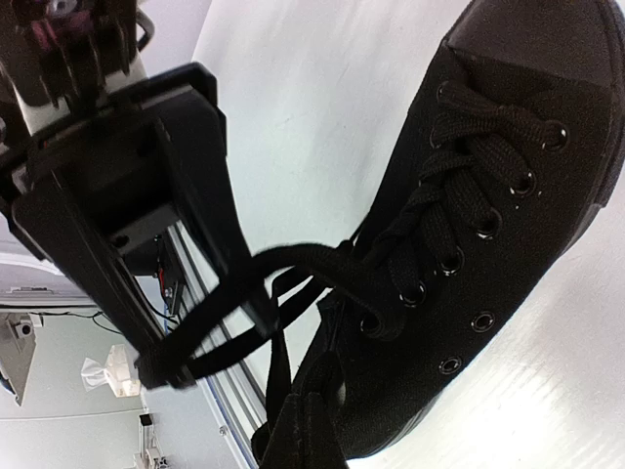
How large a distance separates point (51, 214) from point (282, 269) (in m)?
0.07

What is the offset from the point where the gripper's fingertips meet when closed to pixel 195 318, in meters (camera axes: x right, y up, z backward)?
(-0.035, 0.027, -0.001)

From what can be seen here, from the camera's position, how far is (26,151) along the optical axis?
3.50 inches

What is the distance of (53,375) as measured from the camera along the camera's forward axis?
121.8cm

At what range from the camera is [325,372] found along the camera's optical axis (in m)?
0.11

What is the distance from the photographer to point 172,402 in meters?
0.49

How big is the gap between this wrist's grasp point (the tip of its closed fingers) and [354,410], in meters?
0.03

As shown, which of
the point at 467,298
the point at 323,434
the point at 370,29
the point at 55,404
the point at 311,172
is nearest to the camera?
the point at 323,434

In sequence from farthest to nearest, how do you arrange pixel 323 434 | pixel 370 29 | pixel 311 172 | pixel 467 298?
pixel 311 172 > pixel 370 29 > pixel 467 298 > pixel 323 434

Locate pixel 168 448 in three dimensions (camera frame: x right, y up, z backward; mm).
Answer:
(-275, -430, -546)

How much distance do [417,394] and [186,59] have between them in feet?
1.93

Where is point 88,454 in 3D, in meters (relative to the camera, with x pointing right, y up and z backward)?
(-1.077, -1.089, -1.182)

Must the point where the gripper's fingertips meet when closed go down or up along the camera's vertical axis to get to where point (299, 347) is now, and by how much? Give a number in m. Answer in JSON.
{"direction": "down", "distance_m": 0.030}

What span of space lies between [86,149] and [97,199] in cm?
2.9

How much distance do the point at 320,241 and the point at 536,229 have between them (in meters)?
0.15

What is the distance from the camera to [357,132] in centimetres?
19.5

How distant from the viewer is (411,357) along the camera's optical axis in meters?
0.10

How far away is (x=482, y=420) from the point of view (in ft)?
0.41

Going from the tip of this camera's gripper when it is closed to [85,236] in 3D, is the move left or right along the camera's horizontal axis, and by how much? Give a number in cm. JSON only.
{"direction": "left", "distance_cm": 6.9}

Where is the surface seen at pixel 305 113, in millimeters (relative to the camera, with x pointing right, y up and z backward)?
(0, 89, -237)

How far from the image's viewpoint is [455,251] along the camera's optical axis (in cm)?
9.5

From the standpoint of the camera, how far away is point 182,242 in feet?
1.44

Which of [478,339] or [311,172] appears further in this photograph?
[311,172]

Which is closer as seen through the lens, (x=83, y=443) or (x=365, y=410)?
(x=365, y=410)

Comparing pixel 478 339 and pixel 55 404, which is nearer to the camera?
pixel 478 339

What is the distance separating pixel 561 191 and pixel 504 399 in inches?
3.77

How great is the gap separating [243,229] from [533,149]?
26.0cm
